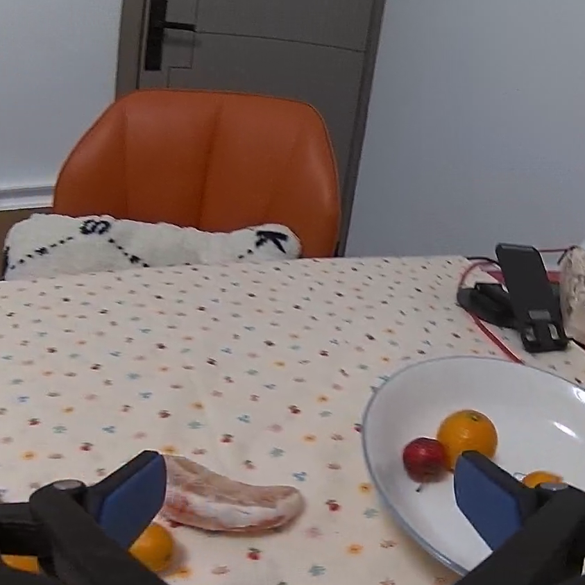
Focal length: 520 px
For it to be horizontally centred in the picture, the small orange @ (465, 430) would have to travel to the left.
The side of the image the red fruit @ (423, 455) must move toward to reach the white plate @ (551, 424) is the right.
